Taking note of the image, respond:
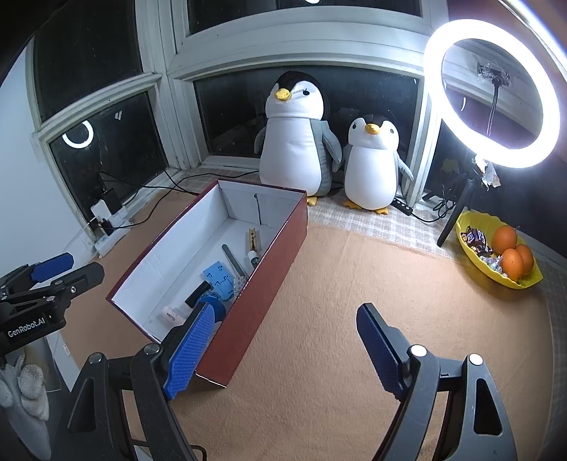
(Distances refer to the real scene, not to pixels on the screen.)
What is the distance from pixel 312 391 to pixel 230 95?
2.347 feet

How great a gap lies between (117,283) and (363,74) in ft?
2.021

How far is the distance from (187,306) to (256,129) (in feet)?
1.692

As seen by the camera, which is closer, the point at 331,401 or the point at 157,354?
the point at 157,354

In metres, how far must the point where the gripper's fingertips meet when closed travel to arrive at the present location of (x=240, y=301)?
0.112

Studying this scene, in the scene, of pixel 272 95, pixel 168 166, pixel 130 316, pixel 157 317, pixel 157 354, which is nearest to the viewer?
pixel 157 354

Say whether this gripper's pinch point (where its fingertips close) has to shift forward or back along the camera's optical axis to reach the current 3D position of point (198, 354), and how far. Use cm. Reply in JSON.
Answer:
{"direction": "back", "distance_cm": 4.1}

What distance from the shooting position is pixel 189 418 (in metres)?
0.207

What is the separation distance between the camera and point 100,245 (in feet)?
1.375

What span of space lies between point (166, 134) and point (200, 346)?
2.431ft

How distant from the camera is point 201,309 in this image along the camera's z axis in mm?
103

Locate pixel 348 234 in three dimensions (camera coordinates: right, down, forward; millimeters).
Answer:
(127, -22, 424)

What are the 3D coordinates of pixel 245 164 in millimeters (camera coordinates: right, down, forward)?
(-122, -256, 648)

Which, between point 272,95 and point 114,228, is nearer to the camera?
point 272,95

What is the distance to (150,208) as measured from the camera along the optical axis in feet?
1.811

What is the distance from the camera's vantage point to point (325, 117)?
40.5cm

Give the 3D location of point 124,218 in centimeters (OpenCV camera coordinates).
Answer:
(-44.4, -7.6, 48.6)

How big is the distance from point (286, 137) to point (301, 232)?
0.205 metres

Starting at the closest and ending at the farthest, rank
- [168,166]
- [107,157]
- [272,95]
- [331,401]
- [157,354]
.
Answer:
[157,354] < [331,401] < [272,95] < [107,157] < [168,166]

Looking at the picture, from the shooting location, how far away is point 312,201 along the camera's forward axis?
0.498m

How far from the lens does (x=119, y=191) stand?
52.4 cm

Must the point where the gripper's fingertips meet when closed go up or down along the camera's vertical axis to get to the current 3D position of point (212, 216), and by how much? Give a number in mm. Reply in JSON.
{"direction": "up", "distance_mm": 98}

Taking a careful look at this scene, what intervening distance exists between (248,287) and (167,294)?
0.679 ft

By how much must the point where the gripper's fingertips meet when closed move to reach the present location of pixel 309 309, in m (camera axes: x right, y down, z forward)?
(0.036, 0.060, 0.192)

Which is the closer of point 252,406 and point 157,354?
point 157,354

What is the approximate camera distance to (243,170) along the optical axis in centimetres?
64.4

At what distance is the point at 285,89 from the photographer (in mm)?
357
